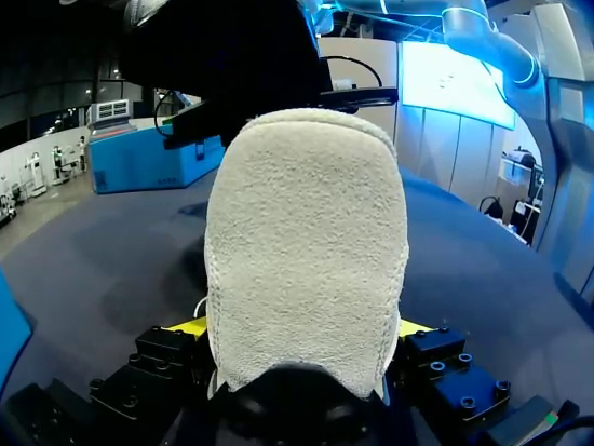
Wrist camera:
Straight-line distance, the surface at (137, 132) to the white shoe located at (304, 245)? 52 cm
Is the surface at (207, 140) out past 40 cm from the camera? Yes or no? yes
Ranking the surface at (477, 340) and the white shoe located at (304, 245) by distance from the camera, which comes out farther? the surface at (477, 340)
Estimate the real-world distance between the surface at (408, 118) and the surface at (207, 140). 194 cm
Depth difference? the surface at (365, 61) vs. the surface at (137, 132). 134 cm
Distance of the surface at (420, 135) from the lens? 180 cm
